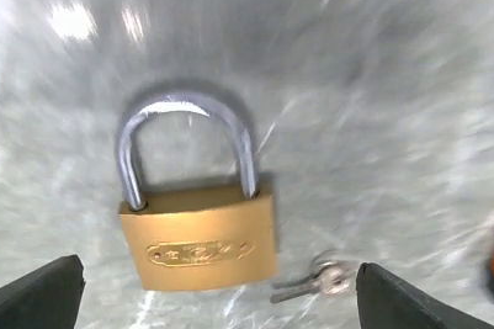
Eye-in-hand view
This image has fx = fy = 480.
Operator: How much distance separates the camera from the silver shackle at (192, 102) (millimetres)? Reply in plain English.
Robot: In camera coordinates, the silver shackle at (192, 102) has a depth of 191 mm.
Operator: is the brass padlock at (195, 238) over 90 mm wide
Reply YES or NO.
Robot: NO
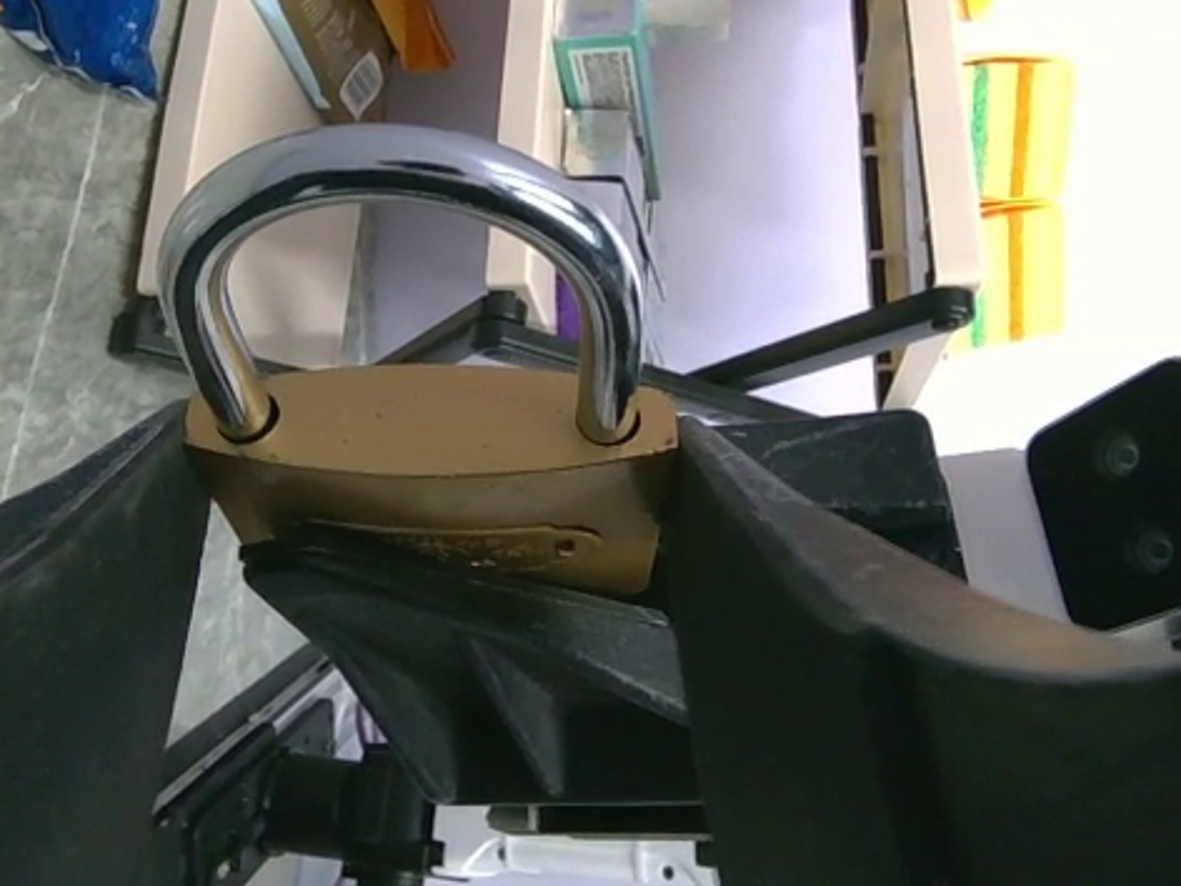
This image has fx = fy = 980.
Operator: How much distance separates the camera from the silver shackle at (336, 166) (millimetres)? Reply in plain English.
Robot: In camera coordinates, the silver shackle at (336, 166) has a depth of 98 mm.
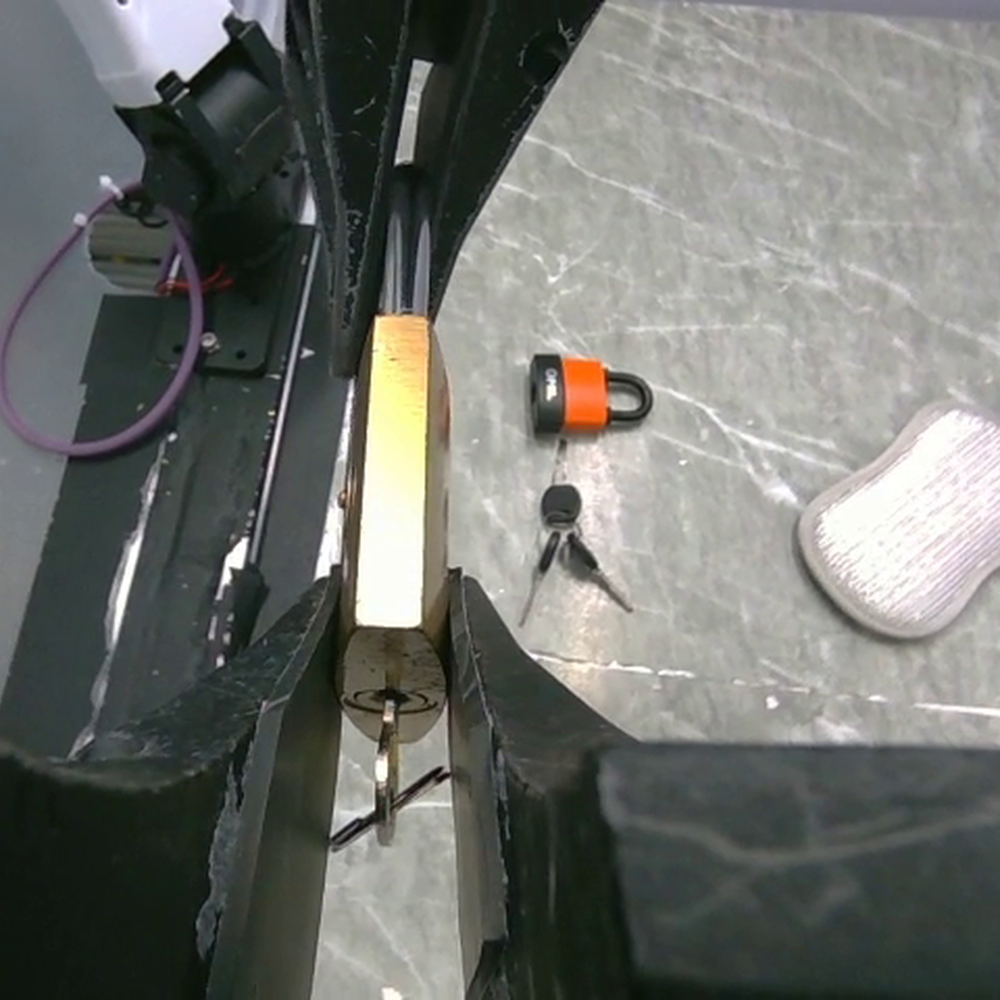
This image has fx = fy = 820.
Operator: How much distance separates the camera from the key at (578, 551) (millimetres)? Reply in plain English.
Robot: In camera coordinates, the key at (578, 551) has a depth of 457 mm.
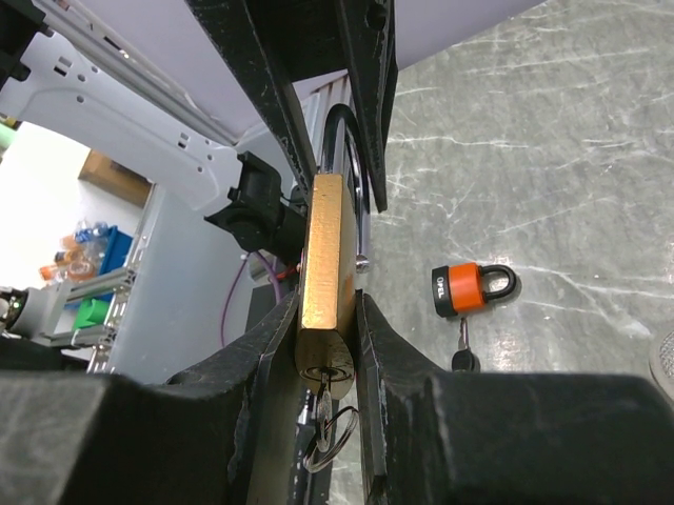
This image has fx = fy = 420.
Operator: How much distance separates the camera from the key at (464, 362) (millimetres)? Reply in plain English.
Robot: In camera coordinates, the key at (464, 362) has a depth of 355 mm.
